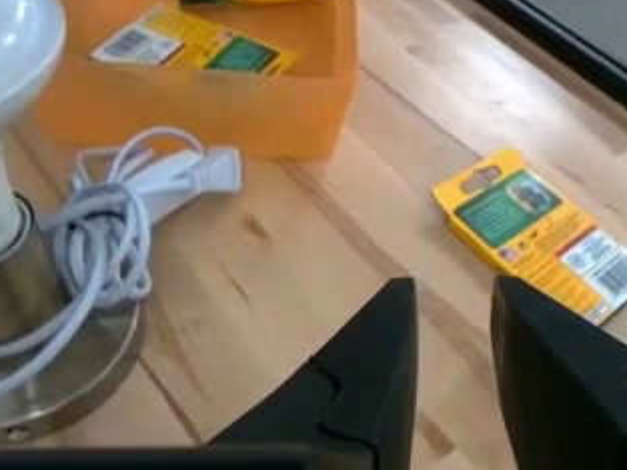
**What distance is there between the spot at (x=309, y=415) and the spot at (x=509, y=187), in inches?**
13.1 inches.

**If I'm looking through this camera, how far away is the spot at (x=347, y=165), in inches?**
15.5 inches.

**how far the spot at (x=511, y=31) from the spot at (x=43, y=181)
Answer in inches.**
13.8 inches.

**depth from camera for the spot at (x=511, y=31)
Answer in inches.**
19.5 inches.

**What's the depth to the spot at (x=45, y=195), in inches?**
14.4 inches.

**Tell me how far into the scene the spot at (x=309, y=415) sits, measured from the camera. Answer in inches.**
2.5 inches.

**What's the z-distance of the spot at (x=509, y=187) from the camera, in inches?**
14.7 inches.

**What distance is the spot at (x=43, y=181) from the camera at, in inches?**
14.6 inches.

